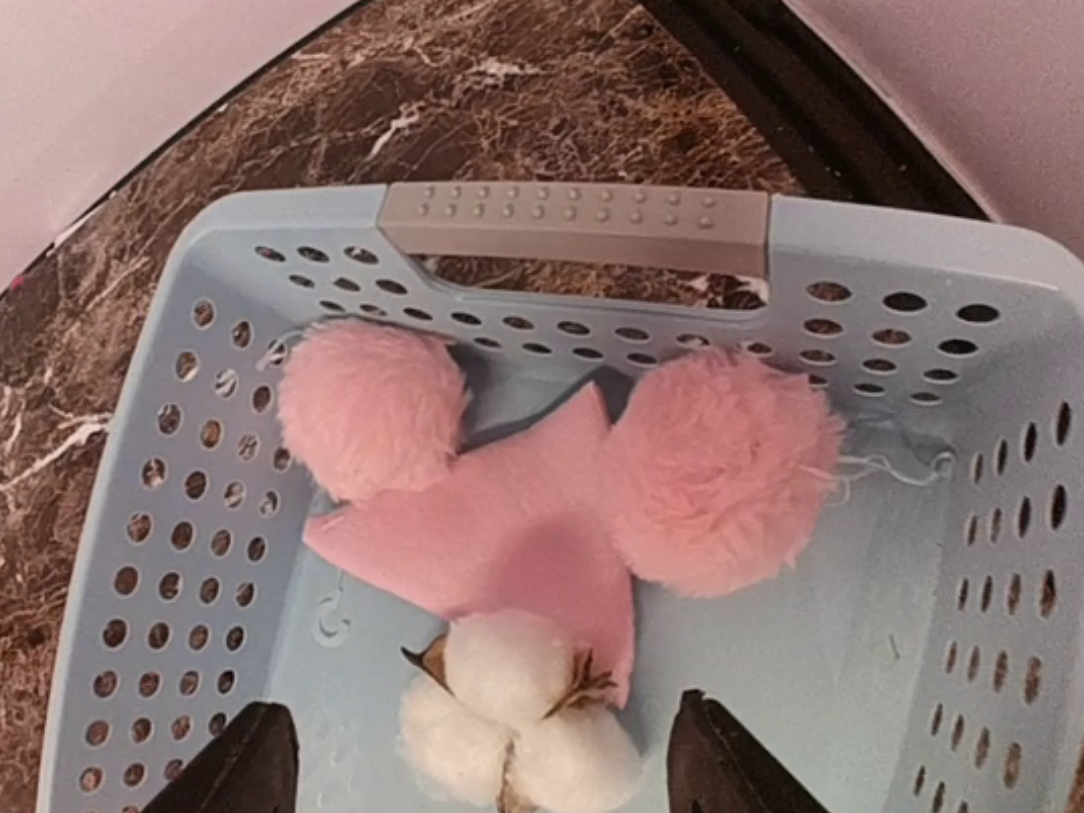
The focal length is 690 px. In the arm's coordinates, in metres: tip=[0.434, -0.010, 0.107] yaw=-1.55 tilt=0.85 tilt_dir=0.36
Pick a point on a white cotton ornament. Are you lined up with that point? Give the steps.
White cotton ornament: at (508, 660)
Where the gripper would land if lowered straight down: (590, 689)
Offset right in the image ~ -0.019 m
Offset up in the image ~ 0.008 m
Image right, in the arm's axes = (cos(yaw), sin(yaw)) = (cos(-1.55), sin(-1.55)) = (0.021, -1.000)
Image up, in the arm's axes = (-sin(yaw), cos(yaw)) = (1.000, 0.021)
Move = offset right * image right + offset up * image up = -0.019 * (0.021, -1.000) + 0.008 * (1.000, 0.021) = (0.008, 0.019) m
Target = tip + move = (0.434, -0.010) + (0.008, 0.019) = (0.442, 0.009) m
Length of the move = sqrt(0.008**2 + 0.019**2) = 0.021 m
Lined up (within 0.02 m)? 0.021 >= 0.02, so no
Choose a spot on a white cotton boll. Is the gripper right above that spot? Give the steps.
White cotton boll: at (454, 749)
Where the gripper would land if lowered straight down: (590, 689)
Offset right in the image ~ -0.037 m
Offset up in the image ~ -0.017 m
Image right, in the arm's axes = (cos(yaw), sin(yaw)) = (cos(-1.55), sin(-1.55)) = (0.021, -1.000)
Image up, in the arm's axes = (-sin(yaw), cos(yaw)) = (1.000, 0.021)
Move = offset right * image right + offset up * image up = -0.037 * (0.021, -1.000) + (-0.017) * (1.000, 0.021) = (-0.018, 0.037) m
Target = tip + move = (0.434, -0.010) + (-0.018, 0.037) = (0.416, 0.027) m
Length of the move = sqrt((-0.018)**2 + 0.037**2) = 0.041 m
Lined up (within 0.02 m)? 0.041 >= 0.02, so no
